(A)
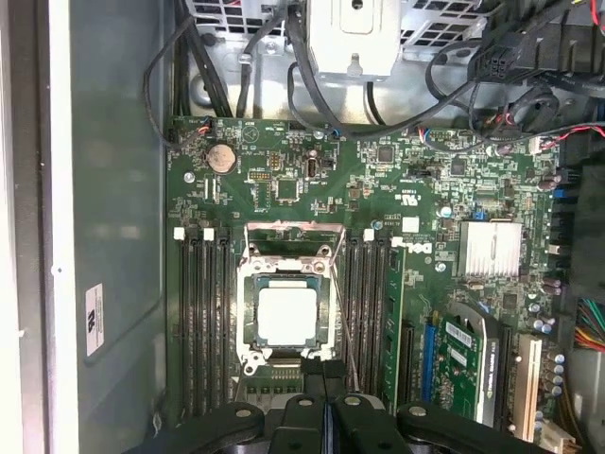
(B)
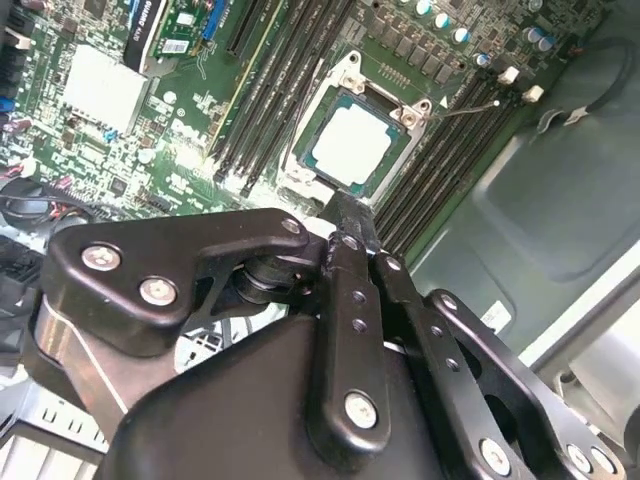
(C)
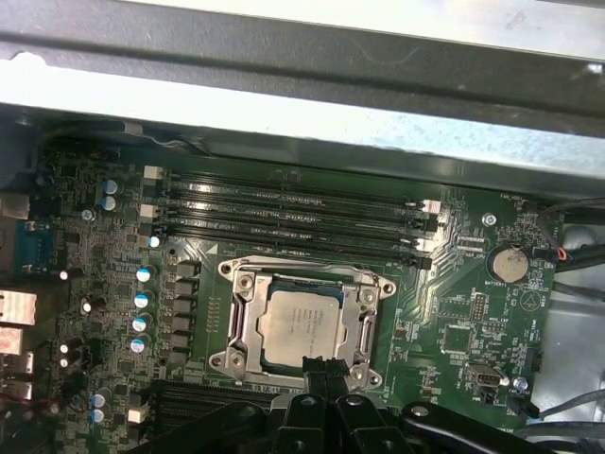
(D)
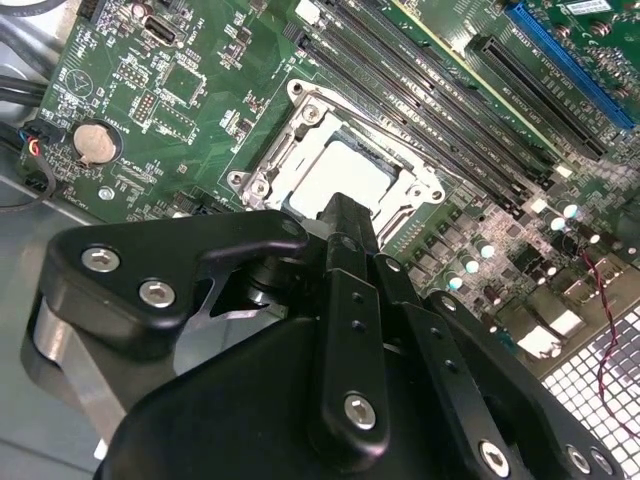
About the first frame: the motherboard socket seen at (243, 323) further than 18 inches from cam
Nope
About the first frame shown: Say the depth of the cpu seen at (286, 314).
Maybe 11.2 inches.
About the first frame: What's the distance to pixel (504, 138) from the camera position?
Approximately 11.4 inches.
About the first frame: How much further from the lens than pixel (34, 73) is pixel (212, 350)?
Depth difference is 6.5 inches.
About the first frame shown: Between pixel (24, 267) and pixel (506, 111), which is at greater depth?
Pixel (506, 111).
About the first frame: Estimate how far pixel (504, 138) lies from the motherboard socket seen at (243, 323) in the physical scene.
The distance is about 9.8 inches.
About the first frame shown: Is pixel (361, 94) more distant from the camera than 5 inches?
Yep
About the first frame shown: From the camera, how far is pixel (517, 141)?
Depth: 11.3 inches.
